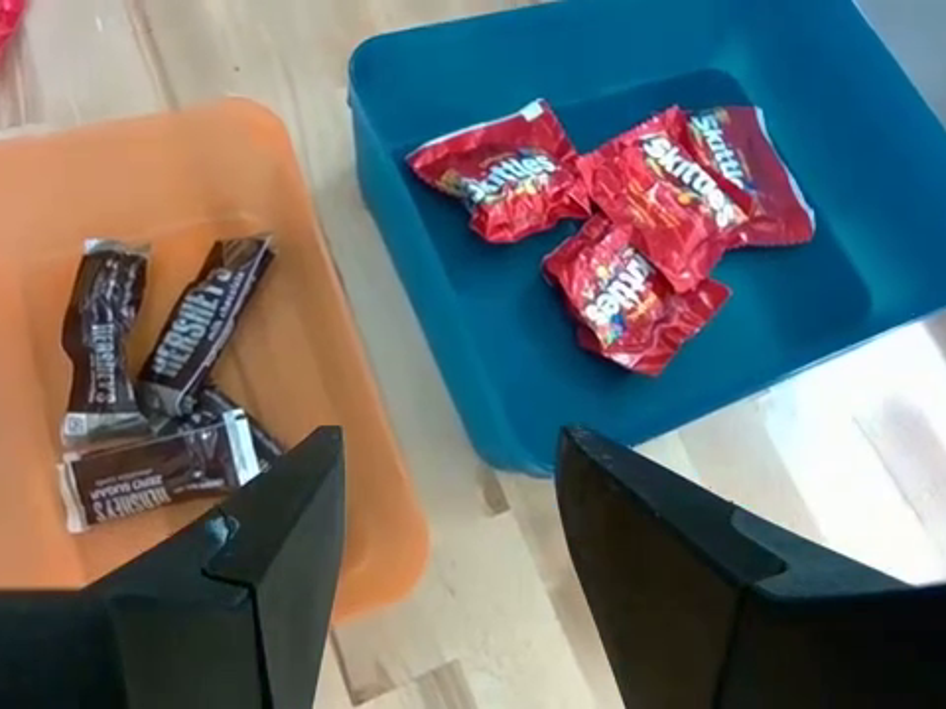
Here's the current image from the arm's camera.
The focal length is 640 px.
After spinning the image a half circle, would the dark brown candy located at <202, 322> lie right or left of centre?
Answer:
right
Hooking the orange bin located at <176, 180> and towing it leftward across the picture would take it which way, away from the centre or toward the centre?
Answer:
away from the centre
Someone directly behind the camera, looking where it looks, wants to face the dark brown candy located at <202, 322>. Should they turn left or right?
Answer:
left
